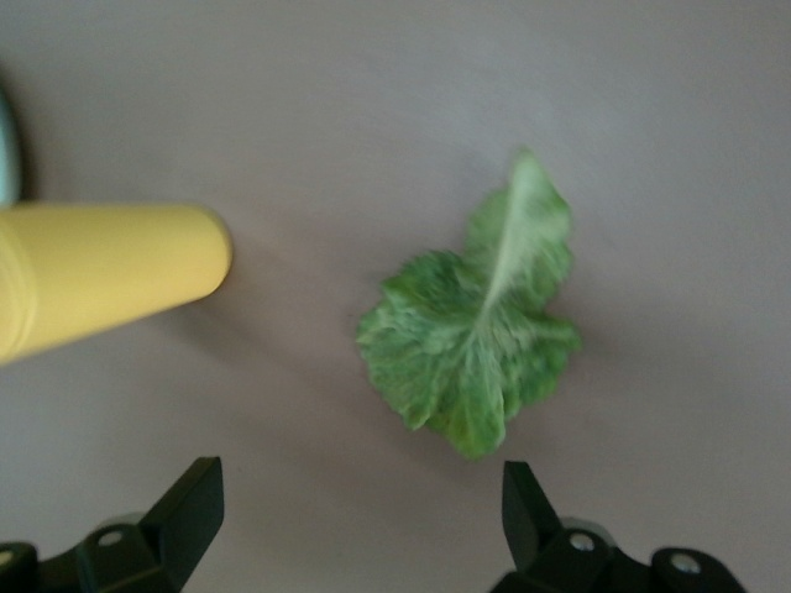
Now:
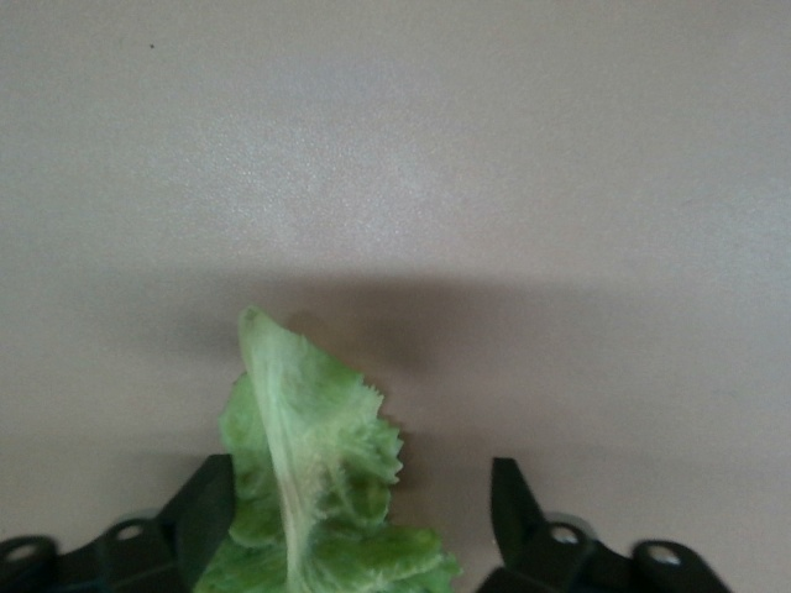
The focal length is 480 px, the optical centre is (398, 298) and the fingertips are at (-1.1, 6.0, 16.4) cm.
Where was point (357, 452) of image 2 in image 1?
[546, 254]
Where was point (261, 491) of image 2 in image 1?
[480, 261]
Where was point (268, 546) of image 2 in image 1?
[474, 293]
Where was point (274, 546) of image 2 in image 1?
[477, 294]
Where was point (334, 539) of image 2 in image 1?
[512, 302]
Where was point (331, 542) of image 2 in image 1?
[510, 303]
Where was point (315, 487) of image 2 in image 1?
[517, 263]
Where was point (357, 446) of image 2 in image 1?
[547, 250]
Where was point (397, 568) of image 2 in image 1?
[543, 329]
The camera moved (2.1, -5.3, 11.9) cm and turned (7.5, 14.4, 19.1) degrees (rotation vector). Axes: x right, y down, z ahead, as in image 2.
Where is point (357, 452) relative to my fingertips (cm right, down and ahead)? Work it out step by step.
Same point in image 1: (546, 254)
Lens distortion: small
Corrected for the turn = (546, 254) rotated by (-7.5, -14.4, -19.1) degrees = (411, 292)
Disparity in y = 292 - 452 = -160 px
Pixels from centre = 292 - 298 = -6 px
Depth = (focal length * move down - pixels from centre * move ahead) / disparity = (480 * (-5.3) - (-6) * 11.9) / (-160) = (-2544 - (-71.4)) / (-160) = -2472.6 / (-160) = 15.5 cm
Right of the camera = (x - centre x) * depth / focal length = (357 - 398) * 15.5 / 480 = -1.3 cm
Down from the camera = (y - centre y) * depth / focal length = (452 - 298) * 15.5 / 480 = 5.0 cm
From the fingertips = (right, down, depth) - fingertips = (-1.3, 5.0, 15.5) - (-1.1, 6.0, 16.4) = (-0.2, -1.0, -0.9) cm
Would the fingertips close on that exact spot? maybe
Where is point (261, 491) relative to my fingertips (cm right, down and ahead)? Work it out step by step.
Same point in image 1: (480, 261)
Lens distortion: small
Corrected for the turn = (480, 261) rotated by (-7.5, -14.4, -19.1) degrees = (354, 319)
Disparity in y = 319 - 491 = -172 px
Pixels from centre = 319 - 298 = 21 px
Depth = (focal length * move down - pixels from centre * move ahead) / disparity = (480 * (-5.3) - 21 * 11.9) / (-172) = (-2544 - 249.9) / (-172) = -2793.9 / (-172) = 16.2 cm
Right of the camera = (x - centre x) * depth / focal length = (261 - 398) * 16.2 / 480 = -4.6 cm
Down from the camera = (y - centre y) * depth / focal length = (491 - 298) * 16.2 / 480 = 6.5 cm
From the fingertips = (right, down, depth) - fingertips = (-4.6, 6.5, 16.2) - (-1.1, 6.0, 16.4) = (-3.5, 0.5, -0.2) cm
Would the fingertips close on that exact spot? maybe
